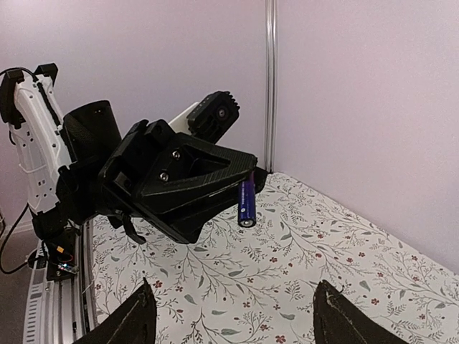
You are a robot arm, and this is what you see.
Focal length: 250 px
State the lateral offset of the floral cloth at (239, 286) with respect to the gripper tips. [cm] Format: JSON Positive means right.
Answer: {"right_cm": 1.8}
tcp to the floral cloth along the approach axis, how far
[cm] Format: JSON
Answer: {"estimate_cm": 23.8}
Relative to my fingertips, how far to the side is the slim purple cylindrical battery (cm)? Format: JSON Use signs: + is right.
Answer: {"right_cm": 0.8}
